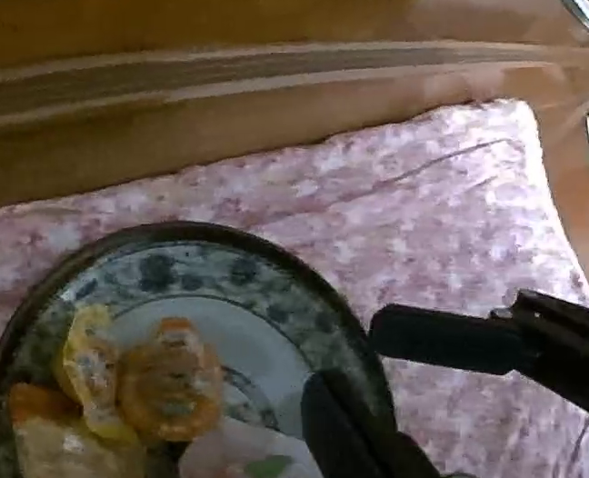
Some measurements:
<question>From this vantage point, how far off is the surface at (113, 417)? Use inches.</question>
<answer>Approximately 6.8 inches</answer>
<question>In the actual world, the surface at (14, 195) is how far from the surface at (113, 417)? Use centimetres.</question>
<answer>Approximately 8.6 centimetres</answer>
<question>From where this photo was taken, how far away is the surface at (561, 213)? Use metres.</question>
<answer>Approximately 0.508 metres</answer>
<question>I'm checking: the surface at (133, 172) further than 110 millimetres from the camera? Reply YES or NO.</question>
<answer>YES</answer>
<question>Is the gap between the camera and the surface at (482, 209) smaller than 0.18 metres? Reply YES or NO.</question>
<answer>NO</answer>
